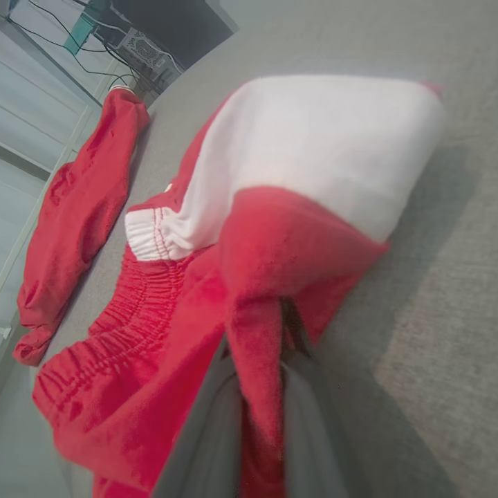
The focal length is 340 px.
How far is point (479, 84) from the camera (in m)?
0.123
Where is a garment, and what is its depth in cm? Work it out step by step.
Position in the image: (86, 192)
Edges: (22, 325), (134, 95)
Size in pixels = sqrt((134 - 22)^2 + (325 - 95)^2) = 256 px
True size ≈ 28.2 cm
Distance = focal length * true size / size in pixels = 340 * 28.2 / 256 = 37.5 cm
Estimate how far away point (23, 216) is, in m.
1.602
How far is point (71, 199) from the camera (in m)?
0.357
